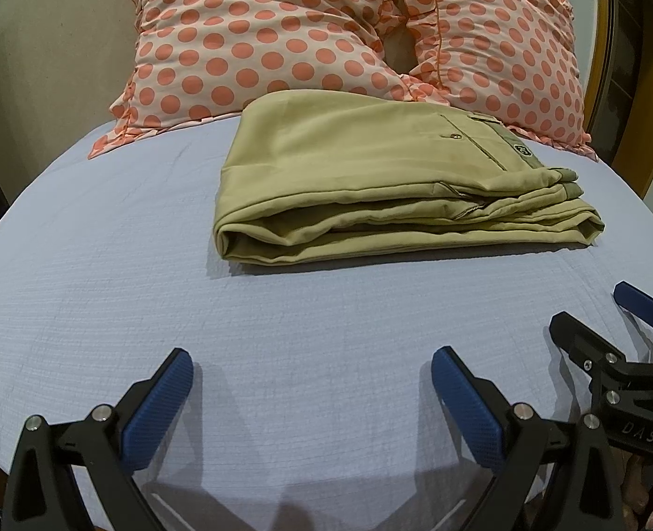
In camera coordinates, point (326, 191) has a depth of 140 mm.
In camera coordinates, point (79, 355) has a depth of 105 mm.
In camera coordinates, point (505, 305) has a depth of 140 mm.
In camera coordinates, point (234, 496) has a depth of 76 mm.
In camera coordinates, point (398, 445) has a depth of 94 mm.
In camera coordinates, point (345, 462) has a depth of 89 mm.
